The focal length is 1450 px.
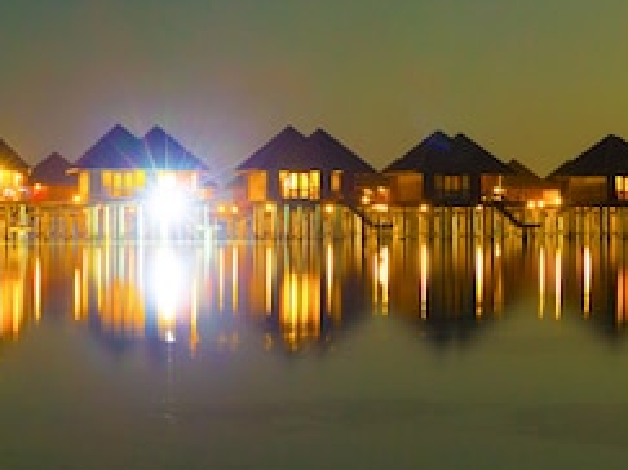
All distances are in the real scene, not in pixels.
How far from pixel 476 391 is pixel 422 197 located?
5735 centimetres

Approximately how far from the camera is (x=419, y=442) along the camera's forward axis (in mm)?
13895

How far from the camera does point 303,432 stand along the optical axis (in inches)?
571

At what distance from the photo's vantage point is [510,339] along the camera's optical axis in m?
24.7

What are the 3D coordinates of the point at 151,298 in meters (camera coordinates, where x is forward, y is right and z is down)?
(34.05, -3.80, 1.47)

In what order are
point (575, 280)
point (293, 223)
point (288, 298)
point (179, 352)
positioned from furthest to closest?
point (293, 223) > point (575, 280) > point (288, 298) > point (179, 352)

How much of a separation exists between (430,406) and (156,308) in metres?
15.2

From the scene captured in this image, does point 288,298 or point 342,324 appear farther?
point 288,298

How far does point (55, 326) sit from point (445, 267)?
82.5 feet

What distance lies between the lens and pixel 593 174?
252 ft

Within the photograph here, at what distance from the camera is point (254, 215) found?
260ft

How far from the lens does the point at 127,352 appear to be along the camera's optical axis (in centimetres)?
2225

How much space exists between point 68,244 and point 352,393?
5563cm

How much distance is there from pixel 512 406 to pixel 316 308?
567 inches

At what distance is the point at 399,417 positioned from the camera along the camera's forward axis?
1562 cm

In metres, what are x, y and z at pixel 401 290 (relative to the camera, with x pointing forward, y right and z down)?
(37.06, 2.23, 1.40)

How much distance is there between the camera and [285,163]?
231ft

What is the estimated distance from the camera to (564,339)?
24.6 m

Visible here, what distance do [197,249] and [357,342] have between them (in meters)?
42.8

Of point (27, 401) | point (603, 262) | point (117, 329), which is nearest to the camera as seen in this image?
point (27, 401)

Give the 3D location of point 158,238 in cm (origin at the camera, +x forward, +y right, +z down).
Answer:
(7669, -817, 19)

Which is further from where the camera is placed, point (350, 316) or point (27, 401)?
point (350, 316)

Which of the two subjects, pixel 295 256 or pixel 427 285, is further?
pixel 295 256
